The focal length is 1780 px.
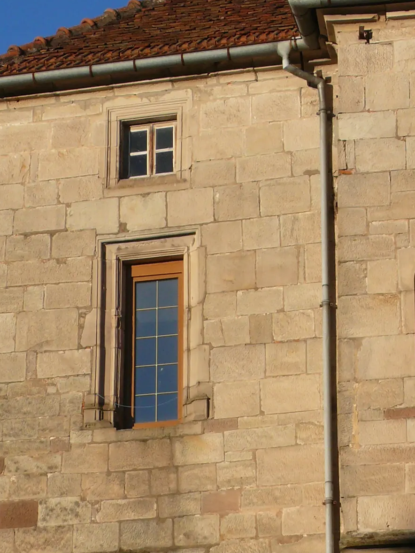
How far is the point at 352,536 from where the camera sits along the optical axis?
1635 centimetres

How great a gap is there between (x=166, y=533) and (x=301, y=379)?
2016 millimetres

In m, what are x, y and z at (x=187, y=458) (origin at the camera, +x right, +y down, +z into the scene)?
(-0.20, 1.80, 17.52)

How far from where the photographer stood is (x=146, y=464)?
17.6 m

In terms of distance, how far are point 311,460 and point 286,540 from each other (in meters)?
0.81

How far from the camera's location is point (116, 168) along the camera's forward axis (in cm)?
1921

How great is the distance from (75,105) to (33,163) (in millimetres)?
795

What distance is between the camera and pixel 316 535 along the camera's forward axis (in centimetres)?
1683

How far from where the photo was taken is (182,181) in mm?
18919

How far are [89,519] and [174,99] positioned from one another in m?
4.75

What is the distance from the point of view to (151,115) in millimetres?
19379

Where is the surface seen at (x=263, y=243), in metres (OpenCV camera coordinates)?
(0.57, -0.34, 18.30)

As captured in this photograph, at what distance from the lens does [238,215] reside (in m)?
18.5

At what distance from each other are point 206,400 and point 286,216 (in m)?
2.13

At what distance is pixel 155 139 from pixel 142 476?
3904 millimetres

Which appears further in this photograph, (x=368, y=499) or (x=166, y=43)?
(x=166, y=43)

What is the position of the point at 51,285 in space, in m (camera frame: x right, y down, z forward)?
(-1.63, 0.09, 18.73)

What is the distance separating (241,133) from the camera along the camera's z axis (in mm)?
18967

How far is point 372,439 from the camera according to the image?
54.7 feet
